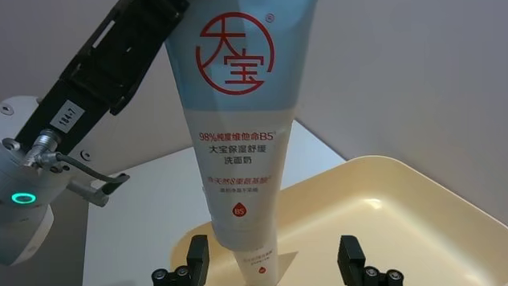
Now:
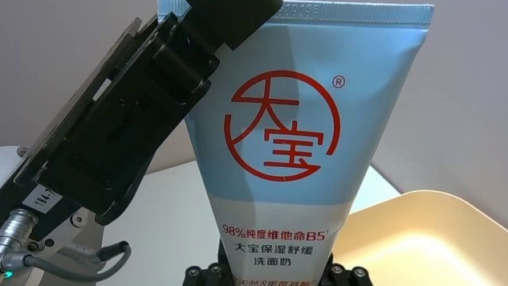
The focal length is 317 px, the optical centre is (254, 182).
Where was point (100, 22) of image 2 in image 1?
[75, 25]
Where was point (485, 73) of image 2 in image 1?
[403, 52]
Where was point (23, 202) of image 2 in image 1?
[51, 122]
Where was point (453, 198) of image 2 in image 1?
[392, 161]
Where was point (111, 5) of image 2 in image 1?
[85, 9]
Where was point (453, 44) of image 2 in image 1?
[378, 31]
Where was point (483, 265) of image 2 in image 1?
[419, 213]
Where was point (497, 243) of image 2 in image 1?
[427, 192]
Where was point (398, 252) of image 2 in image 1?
[352, 212]
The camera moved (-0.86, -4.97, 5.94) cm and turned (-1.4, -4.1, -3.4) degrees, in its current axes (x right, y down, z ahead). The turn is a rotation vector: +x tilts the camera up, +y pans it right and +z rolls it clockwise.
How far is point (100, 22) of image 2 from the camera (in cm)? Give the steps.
Same point in image 1: (75, 25)
Lens distortion: small
Without the rotation = (75, 25) rotated by (1.4, 4.1, 3.4) degrees = (111, 12)
Parallax in x = 111 - 100 = 11 px
Pixels from centre = 111 - 254 = -143 px
Depth = (focal length * move right - pixels from centre * move ahead) / parallax = (317 * (-0.86) - (-143) * 5.94) / 11 = (-272.62 - (-849.42)) / 11 = 576.8 / 11 = 52.4 cm
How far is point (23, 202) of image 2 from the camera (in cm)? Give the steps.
Same point in image 1: (51, 122)
Lens distortion: small
Without the rotation = (51, 122) rotated by (1.4, 4.1, 3.4) degrees = (85, 106)
Parallax in y = 106 - 202 = -96 px
Pixels from centre = 106 - 182 = -76 px
Depth = (focal length * move down - pixels from centre * move ahead) / parallax = (317 * (-4.97) - (-76) * 5.94) / (-96) = (-1575.49 - (-451.44)) / (-96) = -1124.05 / (-96) = 11.7 cm
